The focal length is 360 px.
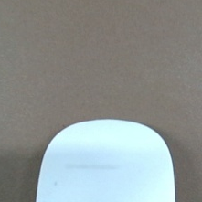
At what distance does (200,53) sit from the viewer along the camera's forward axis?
0.516 ft

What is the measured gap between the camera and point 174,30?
15.9cm

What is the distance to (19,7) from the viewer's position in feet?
0.545

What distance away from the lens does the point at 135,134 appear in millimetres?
152

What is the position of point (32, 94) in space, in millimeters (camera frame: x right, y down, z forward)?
(-31, -3, 163)

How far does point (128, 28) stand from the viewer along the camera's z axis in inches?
6.34

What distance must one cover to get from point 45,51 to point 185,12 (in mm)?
67

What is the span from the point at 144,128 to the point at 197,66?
0.037 metres

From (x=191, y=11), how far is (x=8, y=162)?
4.21 inches

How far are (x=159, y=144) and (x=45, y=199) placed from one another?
53 mm

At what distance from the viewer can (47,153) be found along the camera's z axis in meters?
0.154

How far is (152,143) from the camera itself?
0.151 meters

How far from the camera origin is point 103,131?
154mm

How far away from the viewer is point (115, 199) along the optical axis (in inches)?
5.74

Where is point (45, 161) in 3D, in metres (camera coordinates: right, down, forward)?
(-0.023, 0.026, 0.153)

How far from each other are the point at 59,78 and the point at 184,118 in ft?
0.193

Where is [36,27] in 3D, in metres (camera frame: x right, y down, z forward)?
(-0.029, -0.033, 0.165)
